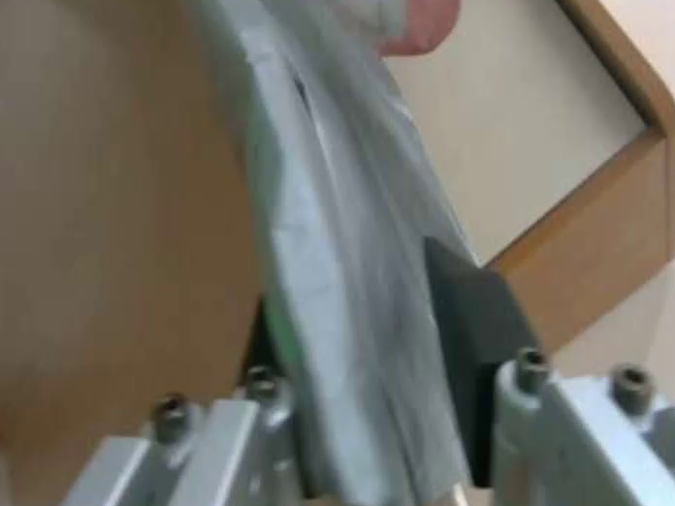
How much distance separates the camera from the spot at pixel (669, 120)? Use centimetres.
That's 32.4 centimetres.
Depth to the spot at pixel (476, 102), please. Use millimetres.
The spot at pixel (476, 102) sits about 417 millimetres away.
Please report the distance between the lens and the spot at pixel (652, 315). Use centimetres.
Close to 59.1 centimetres.
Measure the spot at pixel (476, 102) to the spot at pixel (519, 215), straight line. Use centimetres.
Straight line: 9.0 centimetres.
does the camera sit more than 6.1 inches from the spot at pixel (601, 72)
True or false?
true
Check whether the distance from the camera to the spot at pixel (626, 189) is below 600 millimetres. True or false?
true
